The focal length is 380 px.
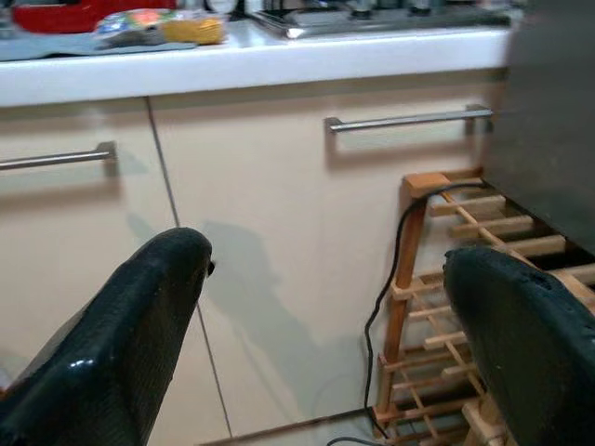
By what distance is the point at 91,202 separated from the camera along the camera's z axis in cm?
41.2

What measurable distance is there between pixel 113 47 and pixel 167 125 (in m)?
0.09

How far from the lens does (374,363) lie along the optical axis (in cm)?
69.6

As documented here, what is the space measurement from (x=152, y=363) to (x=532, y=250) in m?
0.40

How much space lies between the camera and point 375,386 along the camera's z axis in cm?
74.5

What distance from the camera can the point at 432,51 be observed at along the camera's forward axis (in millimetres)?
395

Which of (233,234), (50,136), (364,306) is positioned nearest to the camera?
(50,136)

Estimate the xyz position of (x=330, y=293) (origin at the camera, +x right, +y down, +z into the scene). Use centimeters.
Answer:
(4.8, 11.0, 55.7)

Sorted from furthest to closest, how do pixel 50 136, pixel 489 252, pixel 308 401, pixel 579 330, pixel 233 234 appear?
1. pixel 308 401
2. pixel 233 234
3. pixel 50 136
4. pixel 489 252
5. pixel 579 330

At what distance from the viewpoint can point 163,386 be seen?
3.08 inches

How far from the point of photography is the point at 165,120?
1.263 feet

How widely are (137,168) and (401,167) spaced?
0.31 m

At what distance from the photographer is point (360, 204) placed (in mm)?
483

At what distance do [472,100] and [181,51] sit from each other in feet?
1.08

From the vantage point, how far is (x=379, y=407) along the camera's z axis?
76.4cm

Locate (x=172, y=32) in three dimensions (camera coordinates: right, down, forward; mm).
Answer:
(-125, -186, 373)

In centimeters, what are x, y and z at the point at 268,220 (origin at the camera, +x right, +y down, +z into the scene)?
(-3.7, 0.2, 47.0)

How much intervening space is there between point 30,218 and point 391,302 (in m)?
0.49

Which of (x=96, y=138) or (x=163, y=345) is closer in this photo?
(x=163, y=345)

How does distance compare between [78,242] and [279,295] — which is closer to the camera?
[78,242]

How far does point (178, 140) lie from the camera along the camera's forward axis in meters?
0.40

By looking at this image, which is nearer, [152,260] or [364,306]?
[152,260]

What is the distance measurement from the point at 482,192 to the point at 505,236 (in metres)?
0.07
